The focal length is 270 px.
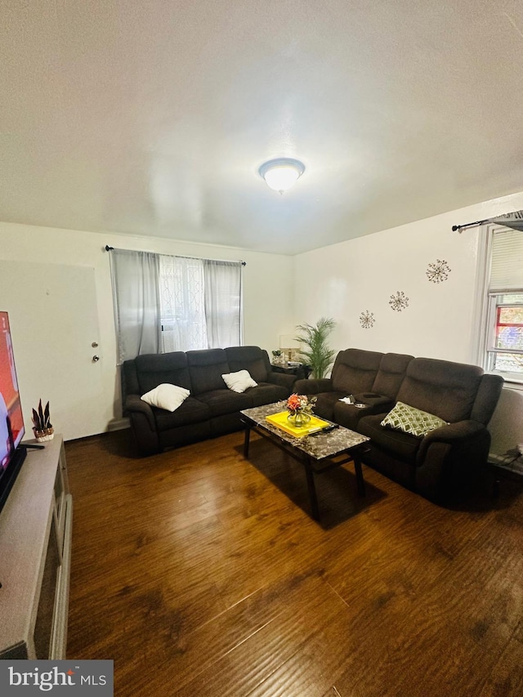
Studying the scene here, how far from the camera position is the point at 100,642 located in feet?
4.07

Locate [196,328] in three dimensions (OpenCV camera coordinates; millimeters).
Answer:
(-953, -288, 4031)

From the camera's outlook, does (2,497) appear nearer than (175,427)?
Yes

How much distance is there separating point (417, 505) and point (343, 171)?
254 centimetres

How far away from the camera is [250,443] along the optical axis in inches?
125

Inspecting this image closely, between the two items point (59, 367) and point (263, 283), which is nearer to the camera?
point (59, 367)

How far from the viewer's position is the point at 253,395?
141 inches

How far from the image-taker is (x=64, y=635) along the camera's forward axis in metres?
1.25

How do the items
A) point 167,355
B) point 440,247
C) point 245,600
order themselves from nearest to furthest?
1. point 245,600
2. point 440,247
3. point 167,355

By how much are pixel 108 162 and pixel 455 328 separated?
3.34 m

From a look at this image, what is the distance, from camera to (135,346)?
362 cm

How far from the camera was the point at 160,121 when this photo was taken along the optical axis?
1.40 m

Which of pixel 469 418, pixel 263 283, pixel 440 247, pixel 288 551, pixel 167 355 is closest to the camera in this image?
pixel 288 551

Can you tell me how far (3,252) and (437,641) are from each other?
447 cm

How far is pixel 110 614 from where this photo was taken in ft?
4.47

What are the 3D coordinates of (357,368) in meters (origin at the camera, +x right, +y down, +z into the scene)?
(1.25, 0.27, 3.57)

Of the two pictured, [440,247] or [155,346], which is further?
[155,346]

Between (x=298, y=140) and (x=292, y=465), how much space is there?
2.59 meters

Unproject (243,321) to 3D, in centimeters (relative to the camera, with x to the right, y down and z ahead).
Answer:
(-29, -44, 449)

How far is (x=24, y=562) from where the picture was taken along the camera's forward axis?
1.01 meters

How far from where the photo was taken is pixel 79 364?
3.28m

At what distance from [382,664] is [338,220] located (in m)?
3.35

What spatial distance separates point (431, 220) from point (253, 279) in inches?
99.0
